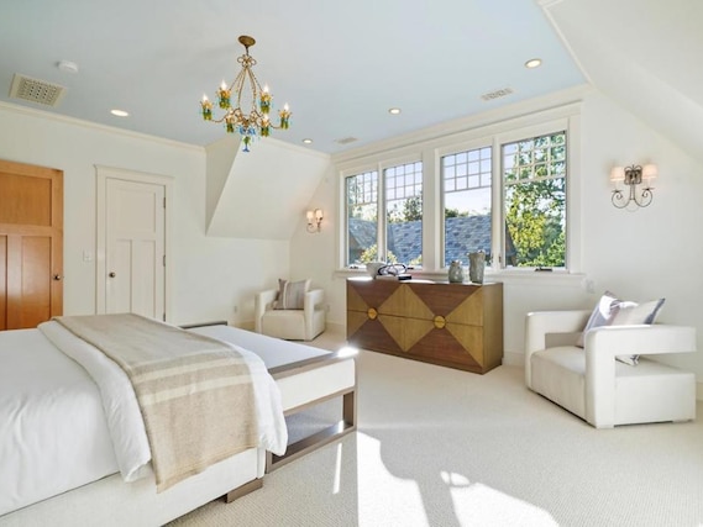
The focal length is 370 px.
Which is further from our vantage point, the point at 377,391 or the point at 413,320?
the point at 413,320

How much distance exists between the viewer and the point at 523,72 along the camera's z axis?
312 cm

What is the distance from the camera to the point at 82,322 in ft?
8.51

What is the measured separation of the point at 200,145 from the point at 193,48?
2.68 meters

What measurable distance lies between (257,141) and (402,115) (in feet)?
6.33

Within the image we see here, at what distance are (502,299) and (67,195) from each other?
16.5 feet

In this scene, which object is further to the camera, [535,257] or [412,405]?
[535,257]

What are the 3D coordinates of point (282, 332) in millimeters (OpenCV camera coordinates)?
(-943, 949, 5150)

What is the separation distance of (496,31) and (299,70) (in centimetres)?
155

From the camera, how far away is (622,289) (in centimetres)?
326

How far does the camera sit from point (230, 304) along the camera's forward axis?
578cm

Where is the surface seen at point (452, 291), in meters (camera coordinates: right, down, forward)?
(1.05, 0.29, 3.81)

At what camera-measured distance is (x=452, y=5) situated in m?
2.31

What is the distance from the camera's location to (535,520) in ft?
5.20

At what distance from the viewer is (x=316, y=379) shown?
216 centimetres

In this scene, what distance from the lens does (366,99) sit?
3.71 meters

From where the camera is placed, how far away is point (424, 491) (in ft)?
5.91

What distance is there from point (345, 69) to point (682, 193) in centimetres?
294

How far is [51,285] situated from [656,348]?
5.53m

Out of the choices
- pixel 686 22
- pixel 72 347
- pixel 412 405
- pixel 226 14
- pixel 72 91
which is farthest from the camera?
pixel 72 91

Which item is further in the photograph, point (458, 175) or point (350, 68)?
point (458, 175)

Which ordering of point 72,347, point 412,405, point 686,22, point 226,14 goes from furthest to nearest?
point 412,405 > point 226,14 > point 72,347 > point 686,22

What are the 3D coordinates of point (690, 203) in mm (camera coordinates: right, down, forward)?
(2730, -488, 2921)
